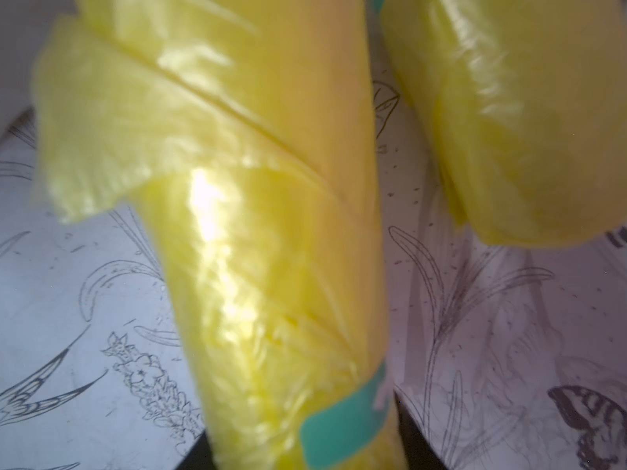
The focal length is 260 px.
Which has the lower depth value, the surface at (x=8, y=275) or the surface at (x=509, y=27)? the surface at (x=509, y=27)
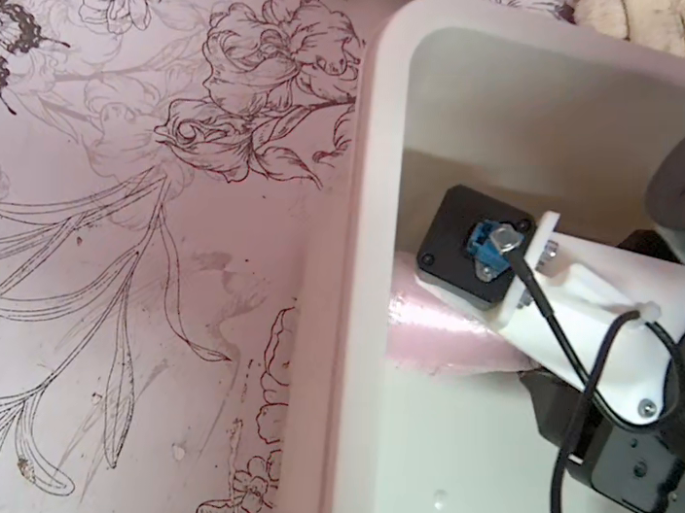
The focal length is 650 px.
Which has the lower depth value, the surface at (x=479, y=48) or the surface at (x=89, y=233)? the surface at (x=479, y=48)
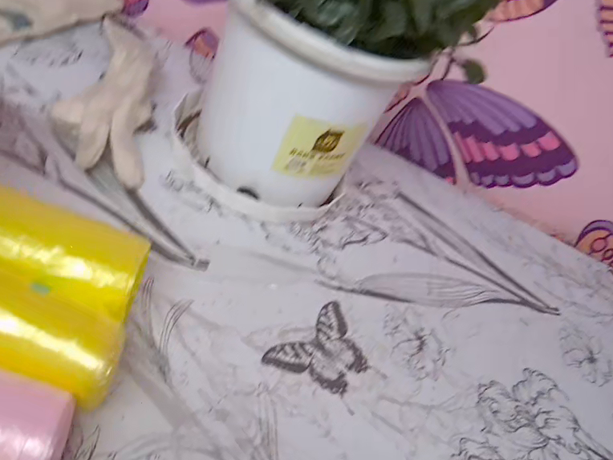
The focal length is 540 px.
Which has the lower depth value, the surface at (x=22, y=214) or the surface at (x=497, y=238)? the surface at (x=22, y=214)
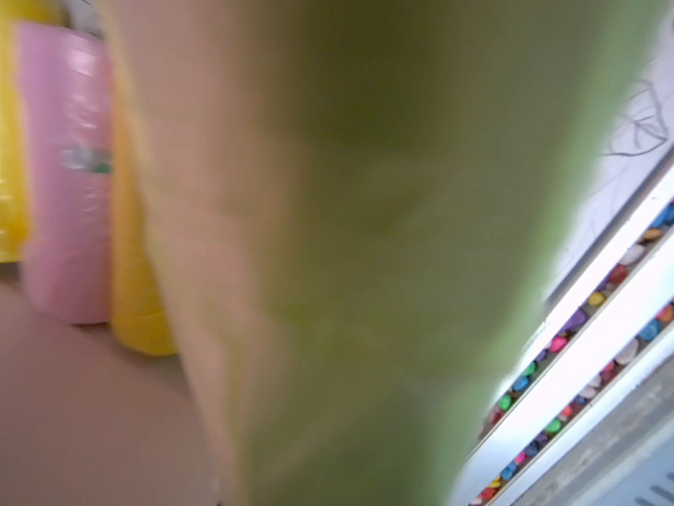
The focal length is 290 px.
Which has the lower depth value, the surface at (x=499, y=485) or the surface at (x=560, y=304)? the surface at (x=560, y=304)
